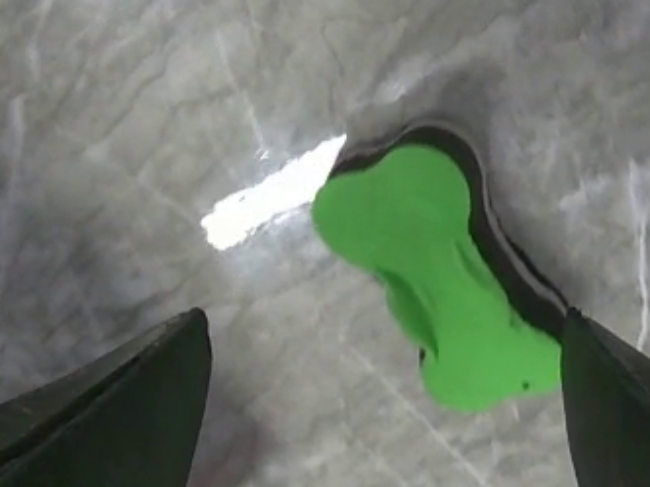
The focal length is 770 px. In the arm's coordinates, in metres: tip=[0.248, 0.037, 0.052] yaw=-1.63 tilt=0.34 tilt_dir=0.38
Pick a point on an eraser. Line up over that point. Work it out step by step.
Eraser: at (433, 280)
Spot straight below the gripper: (404, 256)
Gap right in the picture: about 0.006 m
Gap up in the picture: about -0.007 m
Picture right, in the arm's axes = (cos(yaw), sin(yaw)) = (cos(-1.63), sin(-1.63)) = (-0.059, -0.998)
Picture up, in the arm's axes = (-sin(yaw), cos(yaw)) = (0.998, -0.059)
Move = gap right * picture right + gap up * picture up = 0.006 * (-0.059, -0.998) + (-0.007) * (0.998, -0.059) = (-0.007, -0.006) m
Target = tip + move = (0.248, 0.037) + (-0.007, -0.006) = (0.241, 0.031) m
Distance to move = sqrt((-0.007)^2 + (-0.006)^2) = 0.009 m
Lined up already (within 0.02 m)? 0.009 < 0.02, so yes
